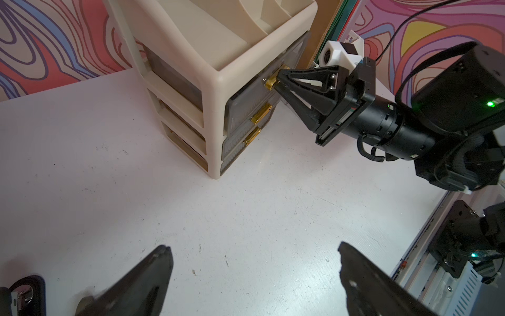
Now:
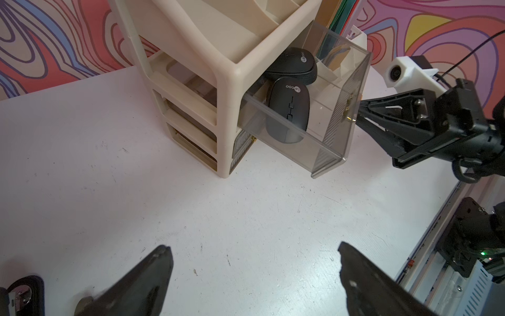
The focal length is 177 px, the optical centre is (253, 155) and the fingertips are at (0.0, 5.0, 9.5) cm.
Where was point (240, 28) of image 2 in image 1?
[232, 36]
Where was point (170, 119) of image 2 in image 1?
[165, 119]
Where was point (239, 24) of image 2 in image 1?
[232, 32]
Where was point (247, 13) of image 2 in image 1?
[240, 21]
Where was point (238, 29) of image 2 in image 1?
[230, 36]
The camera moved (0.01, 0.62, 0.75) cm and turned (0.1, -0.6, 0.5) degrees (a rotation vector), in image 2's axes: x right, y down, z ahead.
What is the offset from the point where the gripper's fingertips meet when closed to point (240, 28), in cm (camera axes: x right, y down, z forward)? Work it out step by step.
Same point in image 1: (232, 36)
Lens distortion: small
Corrected for the turn = (232, 36) rotated by (-0.1, 0.6, -0.5) degrees = (233, 37)
Parallax in y = 37 - 28 = 9 px, too small to triangulate
Depth ≈ 20.7 cm
Right of the camera ≈ -1.5 cm
Down from the camera ≈ -13.9 cm
Offset = (right, down, depth) - fingertips = (-1.5, -13.9, 20.7) - (0.0, 5.0, 9.5) = (-1.5, -18.9, 11.2) cm
If I closed now, would that point be between the fingertips? no
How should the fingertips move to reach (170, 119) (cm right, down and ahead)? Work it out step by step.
Same point in image 1: (165, 119)
Lens distortion: small
Corrected for the turn = (165, 119) rotated by (-0.1, 0.6, -0.5) degrees = (167, 120)
Parallax in x = 167 - 170 = -3 px, too small to triangulate
Depth ≈ 29.8 cm
Right of the camera ≈ -13.9 cm
Down from the camera ≈ -5.6 cm
Offset = (right, down, depth) - fingertips = (-13.9, -5.6, 29.8) - (0.0, 5.0, 9.5) = (-13.9, -10.6, 20.3) cm
If I closed now, would that point be between the fingertips? no
